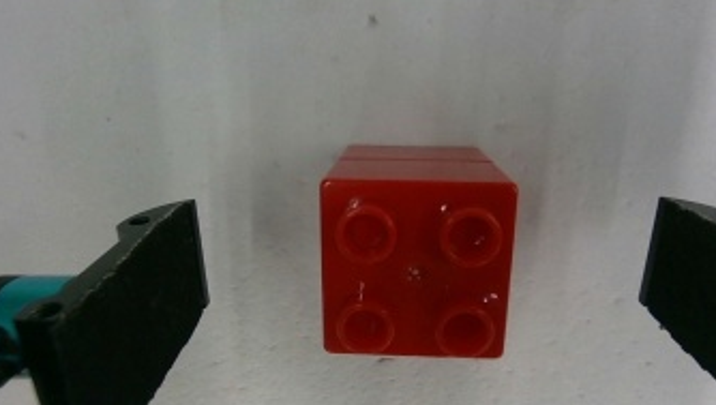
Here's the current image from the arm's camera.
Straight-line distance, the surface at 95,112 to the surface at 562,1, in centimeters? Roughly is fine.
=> ~12 centimeters
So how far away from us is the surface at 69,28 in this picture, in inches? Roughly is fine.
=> ~5 inches
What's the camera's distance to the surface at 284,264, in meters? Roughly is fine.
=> ~0.13 meters
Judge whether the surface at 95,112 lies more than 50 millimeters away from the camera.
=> Yes
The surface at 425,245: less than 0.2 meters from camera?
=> Yes
